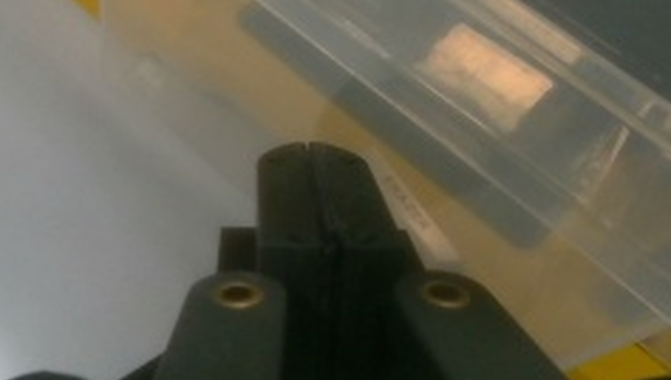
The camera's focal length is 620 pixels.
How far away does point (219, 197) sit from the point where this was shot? About 16.7 centimeters.
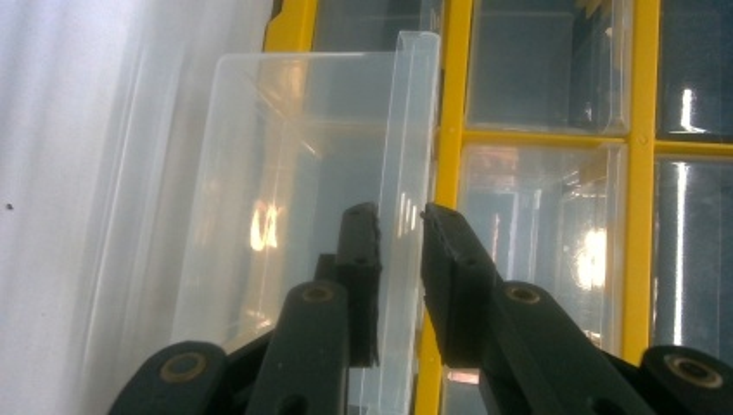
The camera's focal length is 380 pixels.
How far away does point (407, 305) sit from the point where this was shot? About 8.8 centimeters.
